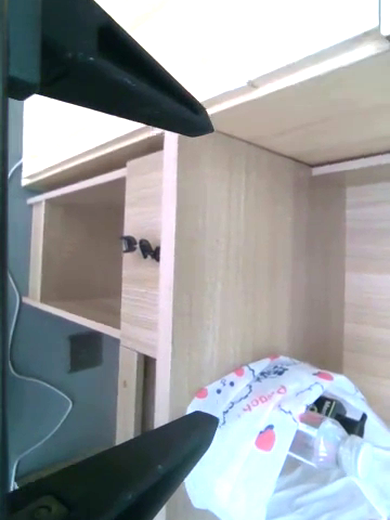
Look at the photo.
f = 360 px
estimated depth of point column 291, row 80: 34.9 cm
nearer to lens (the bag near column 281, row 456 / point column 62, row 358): the bag near column 281, row 456
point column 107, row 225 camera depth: 98.2 cm
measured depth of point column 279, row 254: 59.3 cm
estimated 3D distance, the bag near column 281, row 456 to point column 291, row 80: 40.4 cm
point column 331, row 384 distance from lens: 49.8 cm
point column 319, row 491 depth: 55.3 cm
